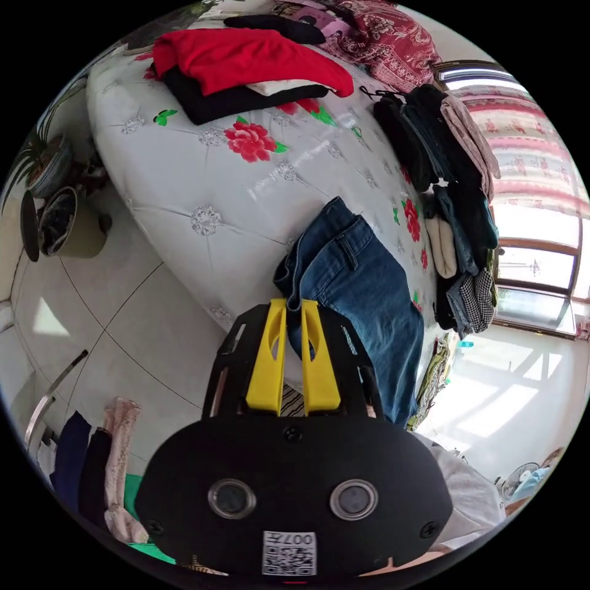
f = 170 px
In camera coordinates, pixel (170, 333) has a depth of 71.0 centimeters.
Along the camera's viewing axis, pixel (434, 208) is 43.8 centimeters out.
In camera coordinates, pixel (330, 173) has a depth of 22.7 centimeters.
